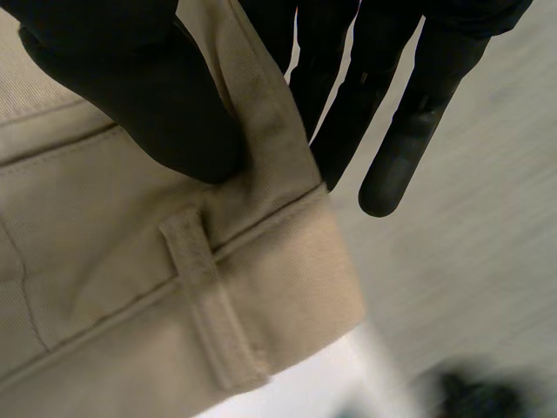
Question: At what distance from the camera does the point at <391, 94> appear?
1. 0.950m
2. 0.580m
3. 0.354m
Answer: 2

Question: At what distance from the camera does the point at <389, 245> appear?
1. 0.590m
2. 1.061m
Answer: 1

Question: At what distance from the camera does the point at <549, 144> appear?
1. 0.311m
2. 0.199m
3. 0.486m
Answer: 3

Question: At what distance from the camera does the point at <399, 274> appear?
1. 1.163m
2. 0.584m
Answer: 2

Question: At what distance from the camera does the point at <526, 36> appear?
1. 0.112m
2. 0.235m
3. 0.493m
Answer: 3

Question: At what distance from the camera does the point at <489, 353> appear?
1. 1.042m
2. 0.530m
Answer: 2

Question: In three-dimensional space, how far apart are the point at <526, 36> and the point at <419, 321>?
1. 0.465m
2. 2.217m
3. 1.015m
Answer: 1

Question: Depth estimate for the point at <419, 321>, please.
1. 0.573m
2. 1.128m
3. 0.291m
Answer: 1

